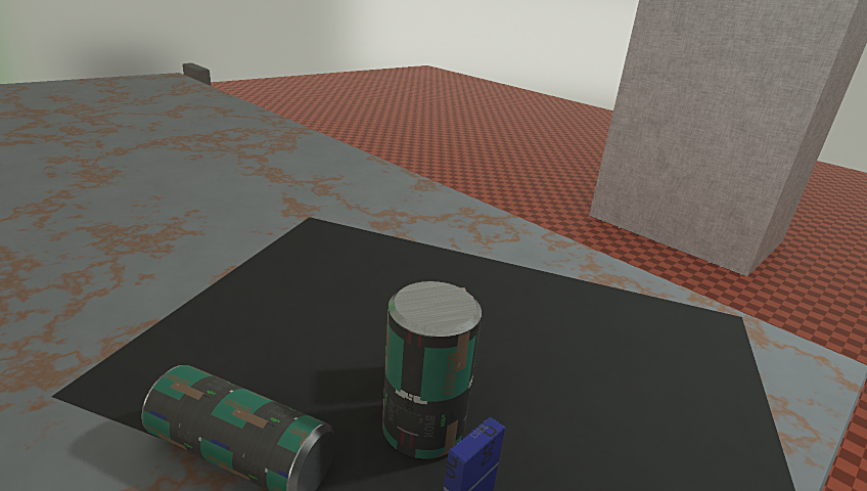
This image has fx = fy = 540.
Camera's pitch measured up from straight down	63 degrees
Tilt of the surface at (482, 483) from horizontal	90 degrees
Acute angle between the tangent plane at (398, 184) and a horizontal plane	0 degrees
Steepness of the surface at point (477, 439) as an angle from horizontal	0 degrees
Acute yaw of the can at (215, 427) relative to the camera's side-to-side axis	24 degrees
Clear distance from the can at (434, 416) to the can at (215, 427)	42 mm
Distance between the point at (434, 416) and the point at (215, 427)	149 mm
